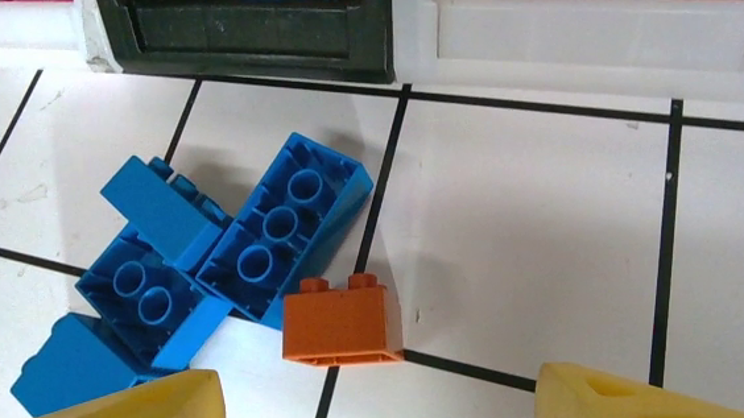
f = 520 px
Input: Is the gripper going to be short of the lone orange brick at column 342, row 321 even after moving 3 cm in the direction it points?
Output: yep
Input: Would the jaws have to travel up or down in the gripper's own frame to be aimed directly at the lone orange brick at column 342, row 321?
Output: down
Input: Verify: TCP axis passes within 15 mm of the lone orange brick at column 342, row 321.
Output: nope
